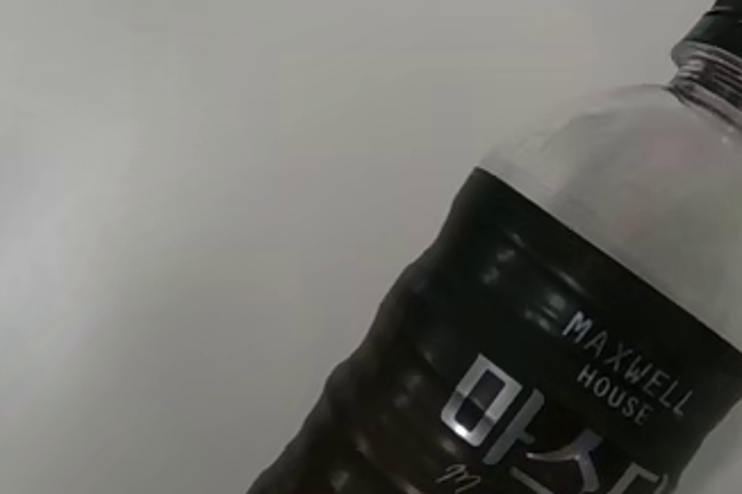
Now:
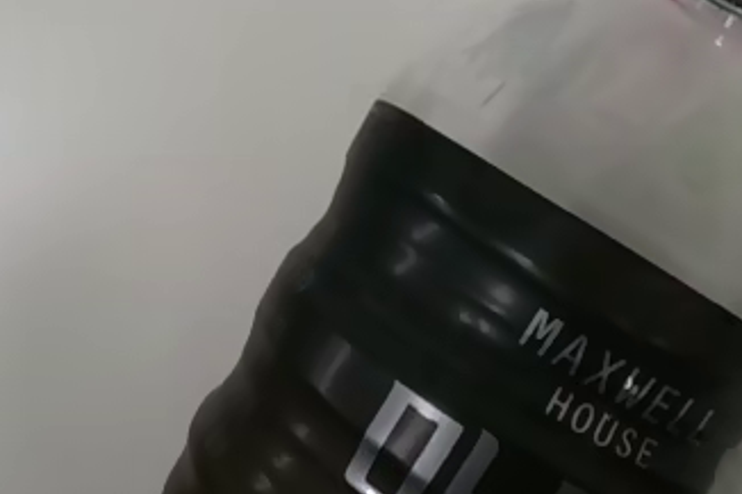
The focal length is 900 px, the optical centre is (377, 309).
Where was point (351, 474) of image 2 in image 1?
[444, 414]
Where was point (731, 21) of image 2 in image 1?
[728, 132]
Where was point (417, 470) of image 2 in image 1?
[489, 413]
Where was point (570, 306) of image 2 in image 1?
[599, 311]
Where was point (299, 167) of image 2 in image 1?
[403, 209]
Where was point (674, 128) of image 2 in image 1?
[676, 201]
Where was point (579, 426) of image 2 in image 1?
[599, 392]
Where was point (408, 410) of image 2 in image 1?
[486, 373]
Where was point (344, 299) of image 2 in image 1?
[448, 299]
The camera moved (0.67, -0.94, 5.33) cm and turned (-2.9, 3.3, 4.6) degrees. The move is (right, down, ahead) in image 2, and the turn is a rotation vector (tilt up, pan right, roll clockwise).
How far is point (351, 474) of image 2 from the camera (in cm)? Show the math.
Match in image 1: (444, 414)
Lens distortion: small
Corrected for the turn = (444, 414) rotated by (2.9, -3.3, -4.6) degrees = (398, 364)
Shift in y = 364 - 474 = -110 px
Pixels from centre = 364 - 309 = 55 px
Depth = (focal length * move down - pixels from centre * move ahead) / shift = (900 * (-0.94) - 55 * 5.33) / (-110) = (-846 - 293.15) / (-110) = -1139.15 / (-110) = 10.4 cm
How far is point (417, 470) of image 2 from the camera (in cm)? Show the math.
Match in image 1: (489, 413)
Lens distortion: small
Corrected for the turn = (489, 413) rotated by (2.9, -3.3, -4.6) degrees = (442, 360)
Shift in y = 360 - 470 = -110 px
Pixels from centre = 360 - 309 = 51 px
Depth = (focal length * move down - pixels from centre * move ahead) / shift = (900 * (-0.94) - 51 * 5.33) / (-110) = (-846 - 271.83) / (-110) = -1117.83 / (-110) = 10.2 cm
